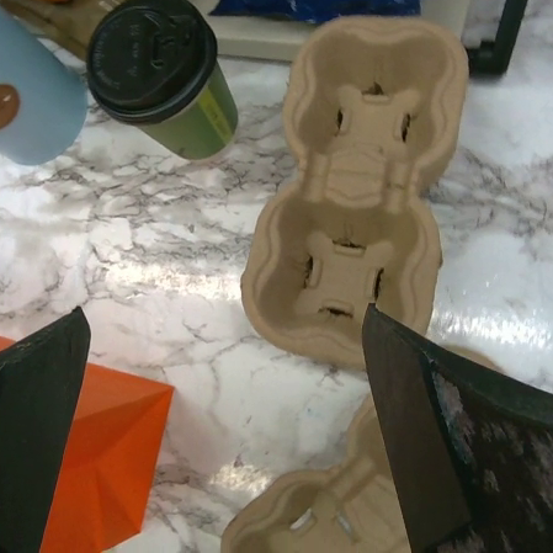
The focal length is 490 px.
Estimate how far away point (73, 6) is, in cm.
40.5
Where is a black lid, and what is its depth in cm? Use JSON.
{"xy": [150, 54], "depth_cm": 30.4}
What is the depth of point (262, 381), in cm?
35.8
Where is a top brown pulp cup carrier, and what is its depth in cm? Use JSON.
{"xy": [347, 238], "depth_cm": 30.9}
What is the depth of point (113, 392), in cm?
32.7
